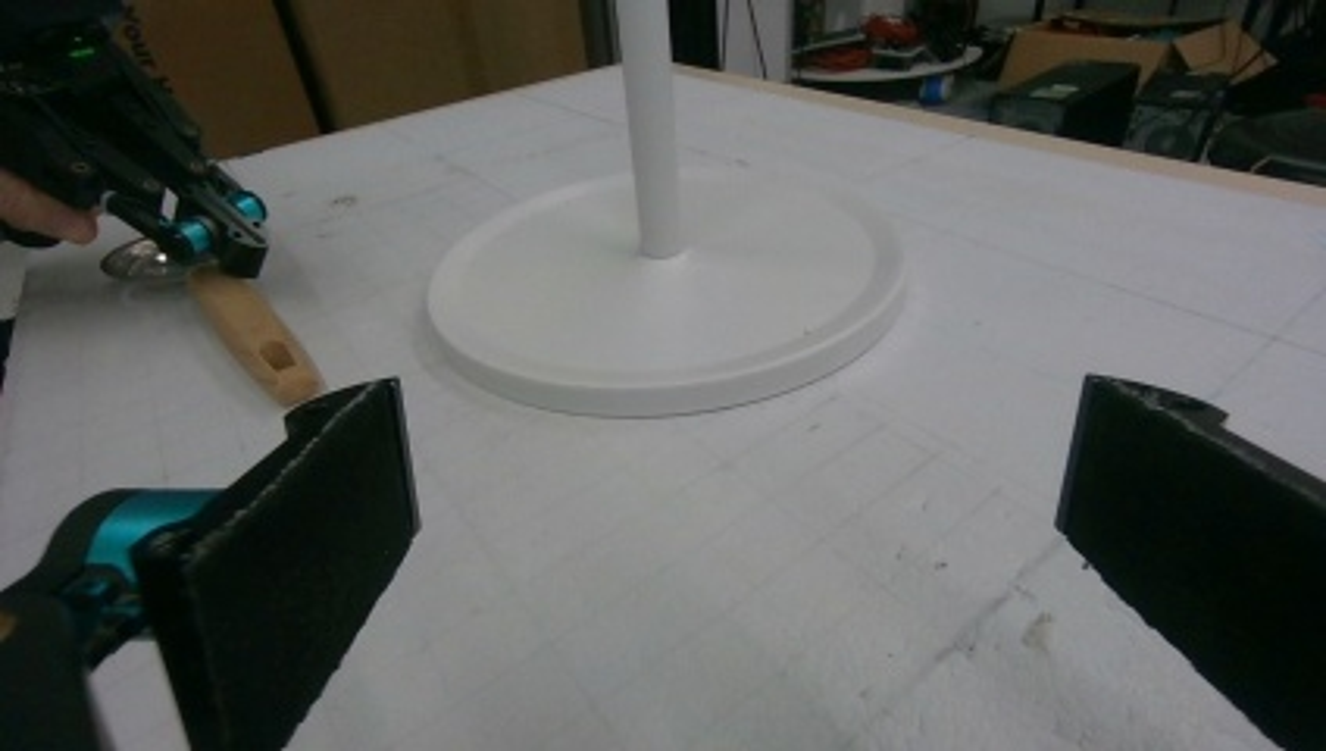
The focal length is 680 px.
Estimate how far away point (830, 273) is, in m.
0.27
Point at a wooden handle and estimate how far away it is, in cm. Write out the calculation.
Location: (261, 339)
Endpoints: (232, 349), (276, 314)
Apparent span = √((276 − 232)² + (349 − 314)²) = 56 px
Real span ≈ 2.1 cm
Distance from the camera = focal length × real span ÷ apparent span = 680 × 2.1 ÷ 56 = 25.5 cm
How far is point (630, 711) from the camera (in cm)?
14.3
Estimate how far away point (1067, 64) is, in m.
1.63
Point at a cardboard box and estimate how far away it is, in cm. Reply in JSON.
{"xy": [1158, 42], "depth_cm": 200.3}
